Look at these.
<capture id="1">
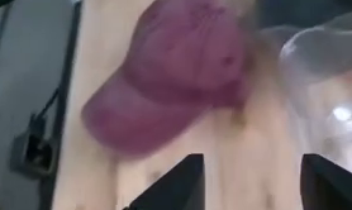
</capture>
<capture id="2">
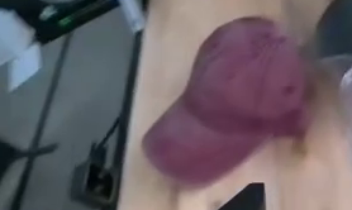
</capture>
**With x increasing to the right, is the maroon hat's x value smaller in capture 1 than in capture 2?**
yes

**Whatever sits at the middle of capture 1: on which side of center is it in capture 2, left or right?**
right

